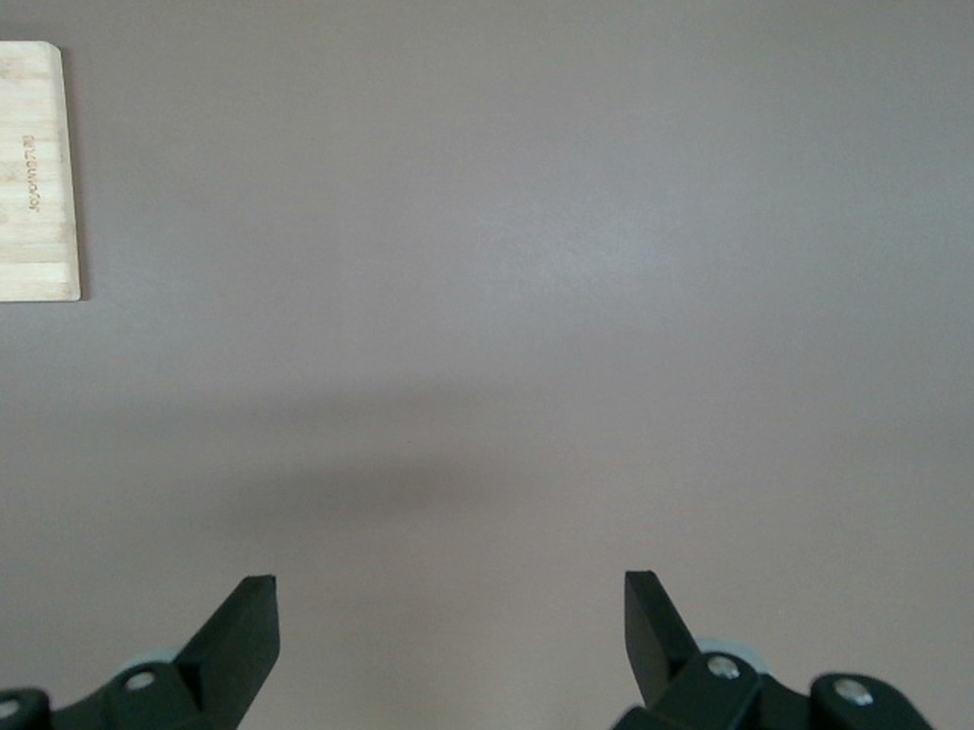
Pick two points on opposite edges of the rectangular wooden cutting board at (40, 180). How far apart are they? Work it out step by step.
Real span ≈ 24.0 cm
Opposite edges: (40, 41), (40, 300)
Span in pixels = 300 - 41 = 259 px
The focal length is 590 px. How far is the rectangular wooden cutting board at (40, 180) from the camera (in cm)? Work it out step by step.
Depth = focal length · real span / span in pixels = 590 · 24.0 / 259 = 54.7 cm
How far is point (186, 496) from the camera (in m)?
0.595
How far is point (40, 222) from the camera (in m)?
0.556
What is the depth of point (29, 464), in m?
0.592
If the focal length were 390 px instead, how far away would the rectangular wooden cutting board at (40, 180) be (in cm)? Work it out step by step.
Depth = focal length · real span / span in pixels = 390 · 24.0 / 259 = 36.1 cm
